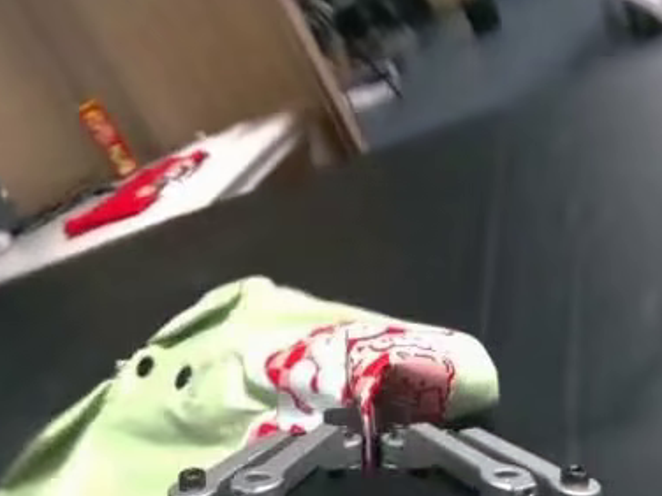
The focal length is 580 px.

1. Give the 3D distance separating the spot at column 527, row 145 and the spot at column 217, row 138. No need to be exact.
94 cm.
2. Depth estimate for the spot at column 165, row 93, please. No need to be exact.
163 cm.
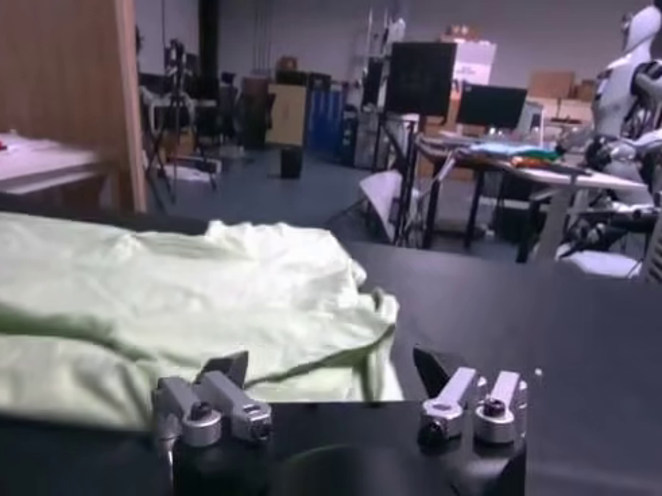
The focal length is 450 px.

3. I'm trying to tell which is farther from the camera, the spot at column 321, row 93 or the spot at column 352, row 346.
The spot at column 321, row 93.
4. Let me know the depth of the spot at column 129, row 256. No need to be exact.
46 cm.
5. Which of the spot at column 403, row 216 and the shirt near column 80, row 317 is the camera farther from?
The spot at column 403, row 216.
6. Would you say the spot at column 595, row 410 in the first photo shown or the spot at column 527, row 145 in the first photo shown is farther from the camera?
The spot at column 527, row 145 in the first photo shown.
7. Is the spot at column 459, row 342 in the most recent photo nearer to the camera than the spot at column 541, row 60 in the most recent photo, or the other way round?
The spot at column 459, row 342 in the most recent photo.
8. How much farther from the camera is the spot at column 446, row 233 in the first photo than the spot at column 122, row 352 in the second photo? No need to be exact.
10 cm.
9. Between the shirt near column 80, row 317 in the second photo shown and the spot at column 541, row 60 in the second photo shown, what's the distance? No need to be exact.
815 cm.
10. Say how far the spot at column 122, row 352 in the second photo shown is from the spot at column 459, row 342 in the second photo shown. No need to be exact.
26 cm.
